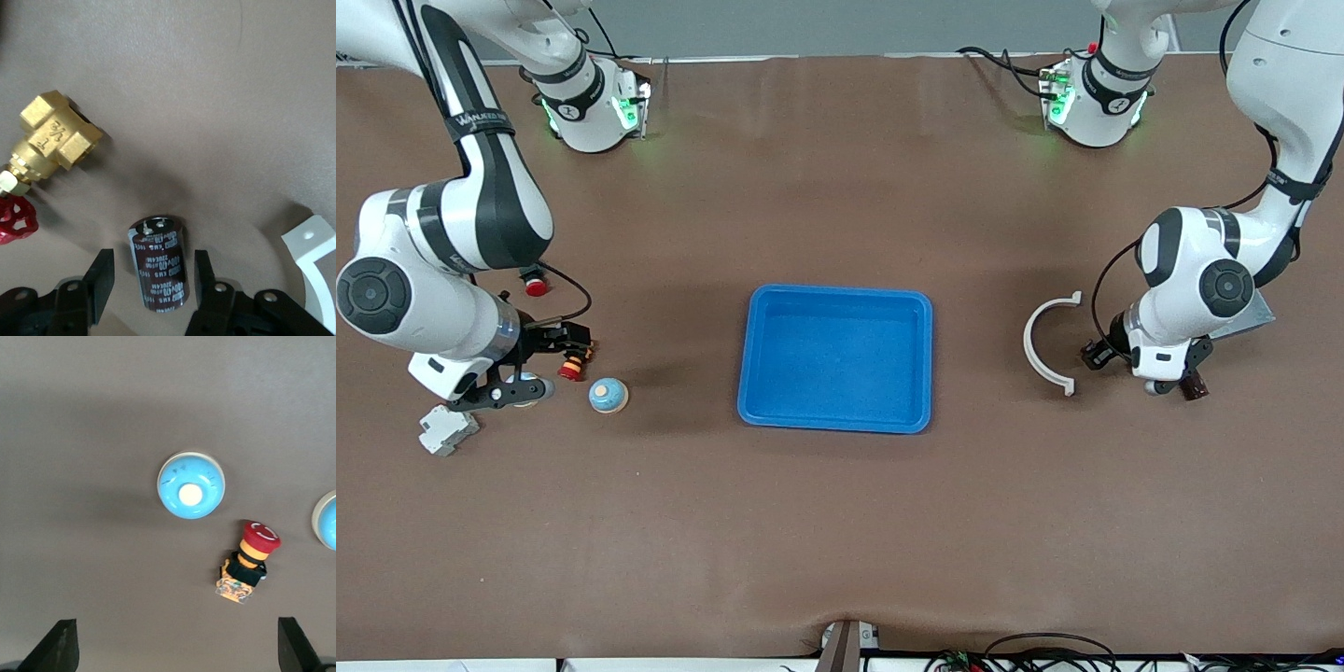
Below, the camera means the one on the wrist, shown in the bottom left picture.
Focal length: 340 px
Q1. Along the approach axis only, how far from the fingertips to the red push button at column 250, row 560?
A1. 16.0 cm.

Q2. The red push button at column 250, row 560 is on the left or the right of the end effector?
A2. Right.

